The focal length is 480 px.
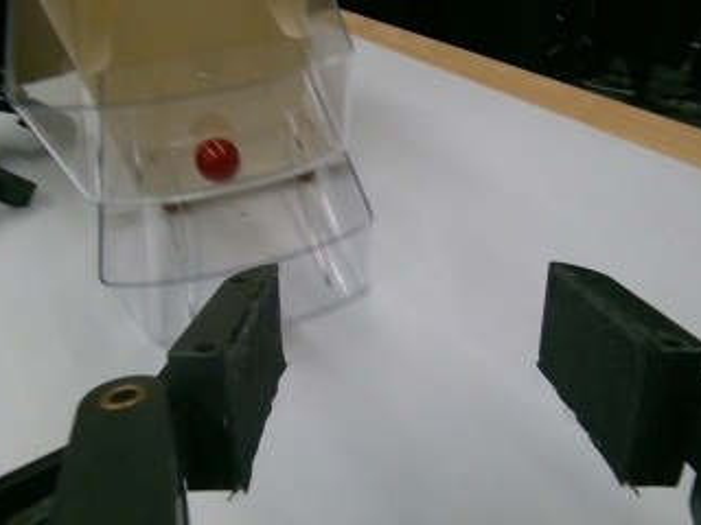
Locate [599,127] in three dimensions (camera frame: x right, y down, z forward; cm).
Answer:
(20.2, -10.9, 37.6)

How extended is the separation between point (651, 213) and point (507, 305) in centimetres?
13.1

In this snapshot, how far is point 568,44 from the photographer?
61.87 inches

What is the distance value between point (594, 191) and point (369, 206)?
15.5 cm

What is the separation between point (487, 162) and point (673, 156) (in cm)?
13.8

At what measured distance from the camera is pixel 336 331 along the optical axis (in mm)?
249

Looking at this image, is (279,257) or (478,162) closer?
(279,257)

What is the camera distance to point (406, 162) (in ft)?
1.175

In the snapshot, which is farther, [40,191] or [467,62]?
[467,62]

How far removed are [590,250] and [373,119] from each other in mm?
214

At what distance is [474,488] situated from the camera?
0.187m

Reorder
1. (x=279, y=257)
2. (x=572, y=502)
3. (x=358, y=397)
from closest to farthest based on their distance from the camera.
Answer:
(x=572, y=502) → (x=358, y=397) → (x=279, y=257)

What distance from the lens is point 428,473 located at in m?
0.193

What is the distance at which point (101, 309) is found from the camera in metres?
0.274

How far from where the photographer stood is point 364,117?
0.413m

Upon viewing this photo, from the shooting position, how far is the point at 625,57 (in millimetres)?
1556

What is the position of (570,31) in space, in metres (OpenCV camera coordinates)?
(0.737, -0.773, 1.549)

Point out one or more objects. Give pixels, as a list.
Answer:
- clear drawer [237,219]
- red knob [215,158]
